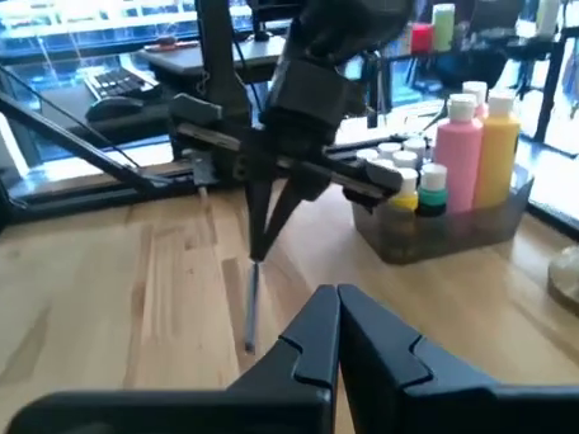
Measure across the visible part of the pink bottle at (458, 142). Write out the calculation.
Physical span ≈ 13.2 cm
Opposite edges: (451, 212), (463, 94)
Span in the image = √((463 - 451)² + (212 - 94)²) = 119 px
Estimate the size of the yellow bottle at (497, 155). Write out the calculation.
Physical span ≈ 12.9 cm
Opposite edges: (491, 205), (507, 91)
Span in the image = √((507 - 491)² + (205 - 91)²) = 115 px
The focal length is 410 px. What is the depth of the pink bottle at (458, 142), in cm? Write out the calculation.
Distance = focal length × physical span / span in the image = 410 × 13.2 / 119 = 45.5 cm
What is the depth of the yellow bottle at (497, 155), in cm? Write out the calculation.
Distance = focal length × physical span / span in the image = 410 × 12.9 / 115 = 46.0 cm
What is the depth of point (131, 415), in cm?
3.5
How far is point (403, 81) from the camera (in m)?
3.209
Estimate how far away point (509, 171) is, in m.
0.478
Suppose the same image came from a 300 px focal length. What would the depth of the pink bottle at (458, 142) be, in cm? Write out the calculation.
Distance = focal length × physical span / span in the image = 300 × 13.2 / 119 = 33.3 cm
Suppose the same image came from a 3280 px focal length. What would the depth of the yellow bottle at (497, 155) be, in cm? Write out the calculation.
Distance = focal length × physical span / span in the image = 3280 × 12.9 / 115 = 367.9 cm
